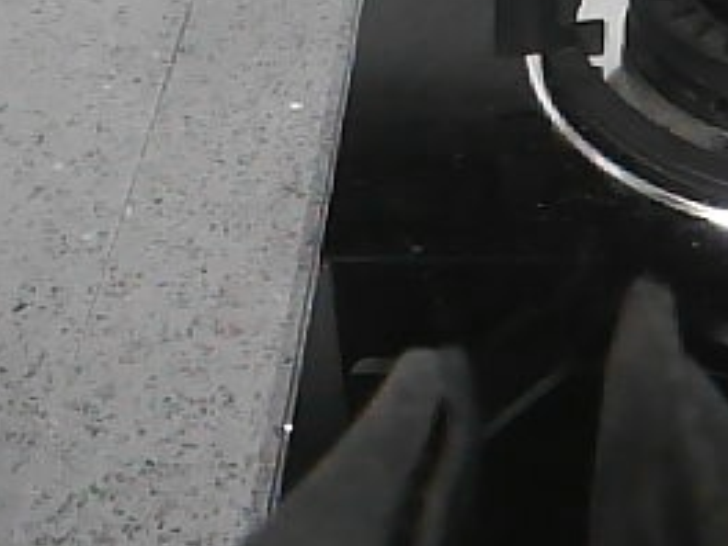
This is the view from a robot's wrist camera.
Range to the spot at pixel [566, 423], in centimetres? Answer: 35
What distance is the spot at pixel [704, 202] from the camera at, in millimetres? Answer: 387
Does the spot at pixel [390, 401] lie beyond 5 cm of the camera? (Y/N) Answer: Y.
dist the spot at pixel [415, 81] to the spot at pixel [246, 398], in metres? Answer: 0.13
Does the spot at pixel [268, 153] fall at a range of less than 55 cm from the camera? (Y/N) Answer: Y.
